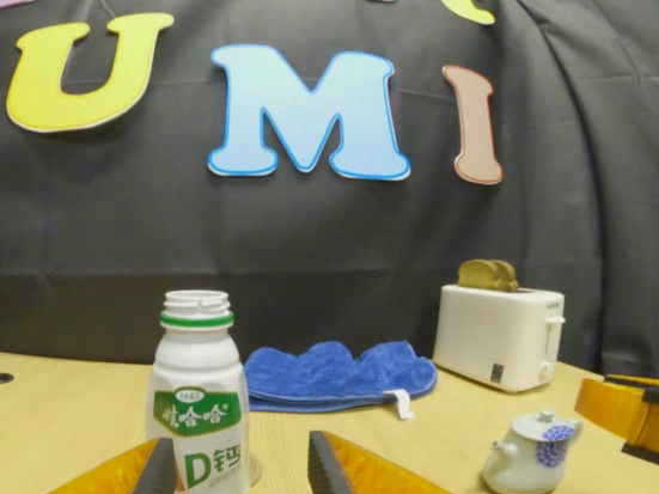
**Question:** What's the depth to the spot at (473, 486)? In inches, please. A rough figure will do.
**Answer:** Approximately 11 in.

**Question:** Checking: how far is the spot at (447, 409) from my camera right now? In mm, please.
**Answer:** Approximately 504 mm.

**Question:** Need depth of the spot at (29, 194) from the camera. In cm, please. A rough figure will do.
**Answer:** Approximately 55 cm.

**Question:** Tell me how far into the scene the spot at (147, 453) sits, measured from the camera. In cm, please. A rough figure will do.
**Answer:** Approximately 11 cm.

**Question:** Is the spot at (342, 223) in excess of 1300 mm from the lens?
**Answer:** No.

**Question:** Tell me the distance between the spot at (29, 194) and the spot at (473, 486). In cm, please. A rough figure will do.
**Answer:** Approximately 85 cm.

